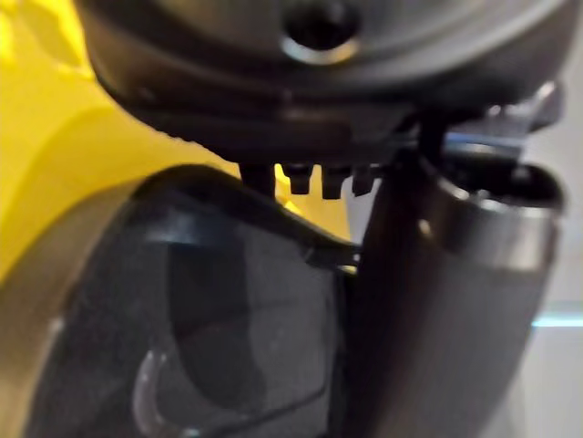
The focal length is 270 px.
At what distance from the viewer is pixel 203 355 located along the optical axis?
0.09 metres

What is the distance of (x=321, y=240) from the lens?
125mm

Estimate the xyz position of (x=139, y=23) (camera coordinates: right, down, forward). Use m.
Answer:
(-0.021, -0.027, 0.035)

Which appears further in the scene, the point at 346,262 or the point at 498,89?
the point at 346,262

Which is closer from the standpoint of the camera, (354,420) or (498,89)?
(498,89)

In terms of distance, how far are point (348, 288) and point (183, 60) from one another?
11.7 centimetres

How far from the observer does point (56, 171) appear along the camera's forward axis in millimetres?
78

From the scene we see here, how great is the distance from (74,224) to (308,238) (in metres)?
0.08

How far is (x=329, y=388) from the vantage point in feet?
0.42

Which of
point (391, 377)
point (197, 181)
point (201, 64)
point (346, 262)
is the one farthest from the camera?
point (346, 262)

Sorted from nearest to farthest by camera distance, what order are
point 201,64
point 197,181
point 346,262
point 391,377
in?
point 201,64 < point 391,377 < point 197,181 < point 346,262

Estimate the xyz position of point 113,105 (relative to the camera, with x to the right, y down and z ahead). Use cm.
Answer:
(-6.7, -4.5, 9.5)

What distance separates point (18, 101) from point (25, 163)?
0.02 m

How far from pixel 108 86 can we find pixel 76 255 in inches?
1.66

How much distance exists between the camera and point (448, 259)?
46mm

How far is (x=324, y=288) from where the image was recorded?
13.7 centimetres

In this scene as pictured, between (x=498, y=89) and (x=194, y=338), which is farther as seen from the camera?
(x=194, y=338)

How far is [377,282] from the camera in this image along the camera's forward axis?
0.205 feet

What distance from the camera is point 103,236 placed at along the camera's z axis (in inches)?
2.56

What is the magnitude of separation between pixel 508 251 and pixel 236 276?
0.08m

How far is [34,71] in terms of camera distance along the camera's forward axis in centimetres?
7.4

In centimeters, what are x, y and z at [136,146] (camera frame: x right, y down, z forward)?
(-6.1, -3.2, 9.9)
